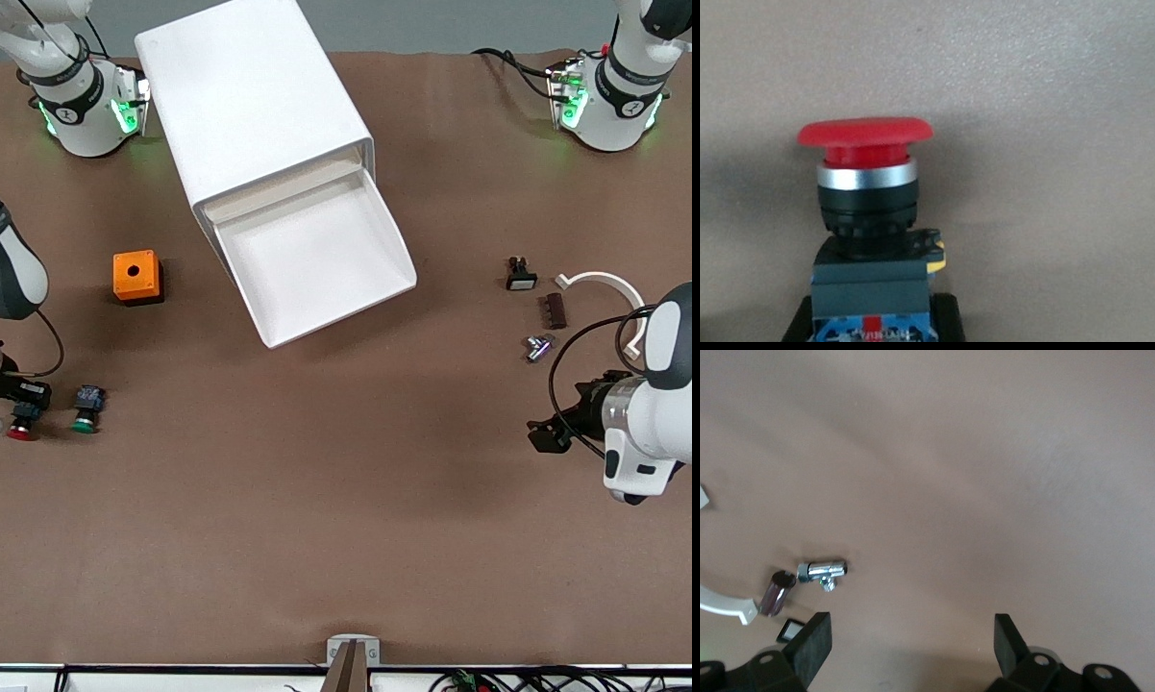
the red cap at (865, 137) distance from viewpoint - 12.6 cm
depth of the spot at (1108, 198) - 15.6 cm
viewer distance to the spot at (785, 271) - 15.6 cm
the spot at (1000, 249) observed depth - 15.7 cm
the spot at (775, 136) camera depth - 15.0 cm
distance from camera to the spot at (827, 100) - 14.9 cm
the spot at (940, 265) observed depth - 13.7 cm
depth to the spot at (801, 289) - 15.7 cm
